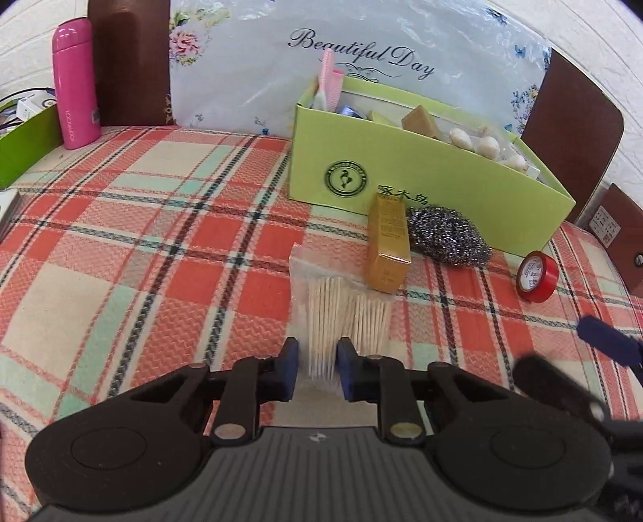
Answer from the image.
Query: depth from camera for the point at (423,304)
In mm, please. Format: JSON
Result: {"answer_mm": 209}
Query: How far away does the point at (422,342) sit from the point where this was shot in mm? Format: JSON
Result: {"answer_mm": 188}
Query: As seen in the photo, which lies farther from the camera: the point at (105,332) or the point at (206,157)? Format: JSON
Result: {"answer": "point at (206,157)"}
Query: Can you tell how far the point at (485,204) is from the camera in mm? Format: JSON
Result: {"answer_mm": 233}
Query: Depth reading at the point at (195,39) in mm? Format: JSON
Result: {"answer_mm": 263}
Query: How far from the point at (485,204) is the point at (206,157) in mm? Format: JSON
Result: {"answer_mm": 284}
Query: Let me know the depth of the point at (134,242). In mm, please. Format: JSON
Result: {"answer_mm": 201}
